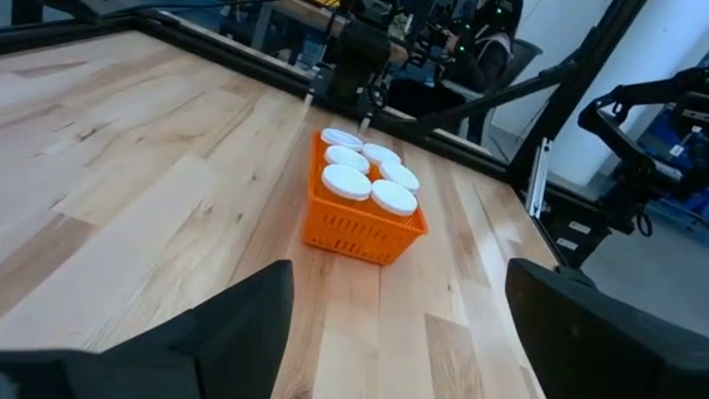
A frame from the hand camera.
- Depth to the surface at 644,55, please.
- 471.3 cm
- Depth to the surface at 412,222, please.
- 38.1 cm
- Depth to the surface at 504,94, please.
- 71.7 cm
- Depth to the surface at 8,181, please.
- 30.3 cm
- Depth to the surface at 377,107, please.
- 75.0 cm
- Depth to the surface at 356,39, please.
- 65.3 cm
